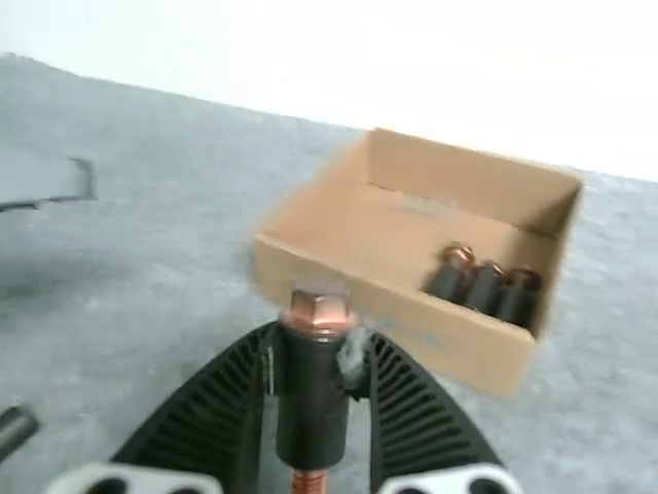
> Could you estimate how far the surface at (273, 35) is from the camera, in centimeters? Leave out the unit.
42.5
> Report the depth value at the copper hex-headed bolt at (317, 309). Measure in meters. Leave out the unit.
0.113
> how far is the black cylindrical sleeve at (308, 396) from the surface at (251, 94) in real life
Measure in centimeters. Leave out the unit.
41.7
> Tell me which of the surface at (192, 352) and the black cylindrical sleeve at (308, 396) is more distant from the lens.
surface at (192, 352)
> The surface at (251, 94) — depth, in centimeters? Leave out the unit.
47.6
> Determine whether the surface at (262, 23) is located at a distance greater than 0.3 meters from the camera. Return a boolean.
true
